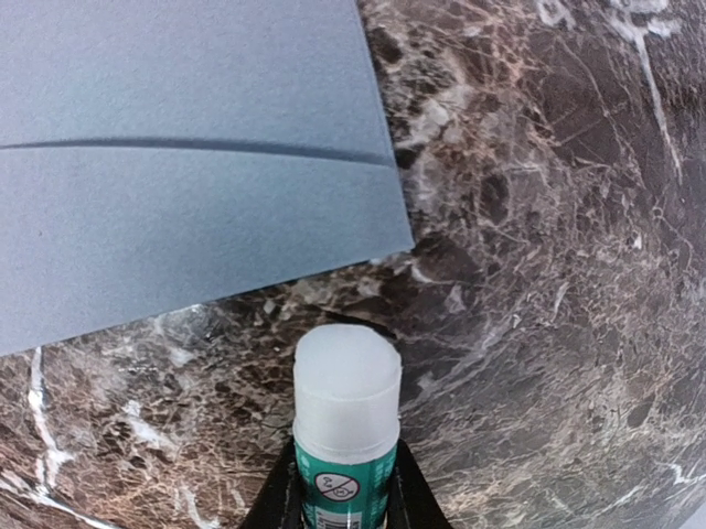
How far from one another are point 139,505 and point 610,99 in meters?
0.185

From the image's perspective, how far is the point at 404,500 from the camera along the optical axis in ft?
0.213

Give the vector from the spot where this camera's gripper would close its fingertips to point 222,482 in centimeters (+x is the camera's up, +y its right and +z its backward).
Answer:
(-1.3, -3.6, -0.3)

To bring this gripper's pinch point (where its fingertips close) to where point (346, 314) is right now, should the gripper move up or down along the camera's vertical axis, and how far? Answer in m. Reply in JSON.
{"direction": "up", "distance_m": 0.041}

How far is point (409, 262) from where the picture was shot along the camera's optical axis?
0.079m

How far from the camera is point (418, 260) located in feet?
0.261

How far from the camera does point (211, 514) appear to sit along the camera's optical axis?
0.101 metres

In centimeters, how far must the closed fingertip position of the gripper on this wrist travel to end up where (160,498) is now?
6.5

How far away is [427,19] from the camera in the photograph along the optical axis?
0.063 m

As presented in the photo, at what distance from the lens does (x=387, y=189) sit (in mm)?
72

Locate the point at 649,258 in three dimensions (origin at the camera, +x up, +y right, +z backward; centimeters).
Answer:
(0.2, 9.1, -8.7)

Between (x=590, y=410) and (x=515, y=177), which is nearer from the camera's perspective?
(x=515, y=177)

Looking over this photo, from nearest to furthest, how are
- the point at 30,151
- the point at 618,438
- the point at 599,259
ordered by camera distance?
the point at 30,151, the point at 599,259, the point at 618,438

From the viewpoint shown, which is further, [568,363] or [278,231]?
[568,363]

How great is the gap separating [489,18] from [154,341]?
0.103 meters

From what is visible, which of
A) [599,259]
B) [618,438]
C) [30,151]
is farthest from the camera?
[618,438]

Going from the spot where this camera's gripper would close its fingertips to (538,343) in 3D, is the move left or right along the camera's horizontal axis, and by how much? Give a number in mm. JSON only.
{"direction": "right", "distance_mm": 52}

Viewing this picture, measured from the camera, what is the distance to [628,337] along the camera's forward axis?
9.6 cm

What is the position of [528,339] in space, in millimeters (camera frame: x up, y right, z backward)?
(-20, 49, -90)

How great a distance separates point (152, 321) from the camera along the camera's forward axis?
7.8 cm

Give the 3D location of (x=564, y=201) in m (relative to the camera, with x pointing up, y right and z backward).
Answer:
(0.015, 0.052, -0.078)

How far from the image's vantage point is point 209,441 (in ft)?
0.296

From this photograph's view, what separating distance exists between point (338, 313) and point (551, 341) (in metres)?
0.059

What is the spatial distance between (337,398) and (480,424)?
0.057 meters

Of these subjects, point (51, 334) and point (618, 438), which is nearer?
point (51, 334)

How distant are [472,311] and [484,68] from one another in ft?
0.178
